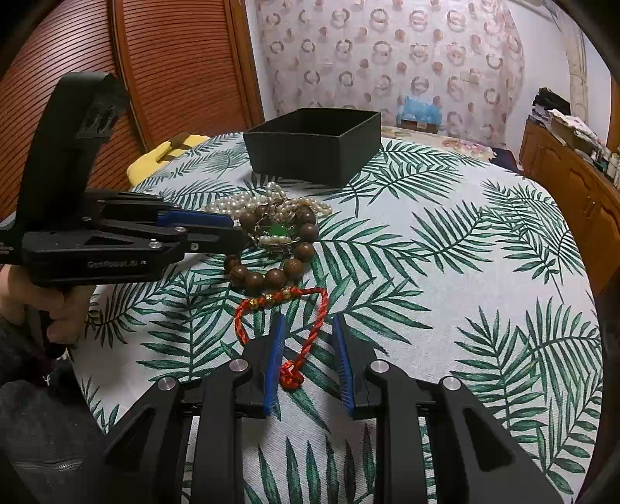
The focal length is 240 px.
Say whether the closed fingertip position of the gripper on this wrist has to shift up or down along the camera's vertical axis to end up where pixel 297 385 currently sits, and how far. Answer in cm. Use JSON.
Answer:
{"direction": "down", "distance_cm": 2.7}

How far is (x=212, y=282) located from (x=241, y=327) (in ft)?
0.17

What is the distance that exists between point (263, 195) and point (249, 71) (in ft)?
4.58

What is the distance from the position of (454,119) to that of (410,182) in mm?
1967

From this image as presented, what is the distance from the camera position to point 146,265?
0.294 ft

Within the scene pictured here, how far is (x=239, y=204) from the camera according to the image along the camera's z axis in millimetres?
222

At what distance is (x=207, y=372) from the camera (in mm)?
121

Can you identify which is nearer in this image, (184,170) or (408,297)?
(408,297)

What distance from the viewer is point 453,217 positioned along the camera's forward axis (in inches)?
7.37

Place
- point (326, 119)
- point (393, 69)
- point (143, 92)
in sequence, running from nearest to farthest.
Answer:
point (326, 119) → point (143, 92) → point (393, 69)

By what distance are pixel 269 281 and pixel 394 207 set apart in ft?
0.43

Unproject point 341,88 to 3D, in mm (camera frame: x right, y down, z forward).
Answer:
(290, -1514, 1673)

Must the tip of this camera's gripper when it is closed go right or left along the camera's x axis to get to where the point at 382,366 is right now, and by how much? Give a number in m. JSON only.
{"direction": "right", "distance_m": 0.025}

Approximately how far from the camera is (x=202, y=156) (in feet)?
1.27

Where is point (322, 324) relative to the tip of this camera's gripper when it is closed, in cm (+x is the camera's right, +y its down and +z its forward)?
(0.7, 0.0, 0.7)

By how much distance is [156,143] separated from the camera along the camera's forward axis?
763mm

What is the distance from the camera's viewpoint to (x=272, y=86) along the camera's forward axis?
6.087 ft

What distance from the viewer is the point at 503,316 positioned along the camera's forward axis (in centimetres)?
11.7

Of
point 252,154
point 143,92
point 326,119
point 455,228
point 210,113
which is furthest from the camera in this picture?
point 210,113

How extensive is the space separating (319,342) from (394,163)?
23.8cm

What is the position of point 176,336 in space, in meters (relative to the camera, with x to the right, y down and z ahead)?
(-0.090, 0.051, 0.139)

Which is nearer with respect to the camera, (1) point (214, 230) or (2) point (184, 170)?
(1) point (214, 230)

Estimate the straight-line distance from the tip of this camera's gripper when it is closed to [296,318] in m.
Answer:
0.01

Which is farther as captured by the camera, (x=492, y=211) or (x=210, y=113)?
(x=210, y=113)

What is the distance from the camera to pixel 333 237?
187 mm

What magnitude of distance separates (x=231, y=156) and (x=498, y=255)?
15.18 inches

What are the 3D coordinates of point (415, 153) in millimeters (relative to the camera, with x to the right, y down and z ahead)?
(148, -151, 285)
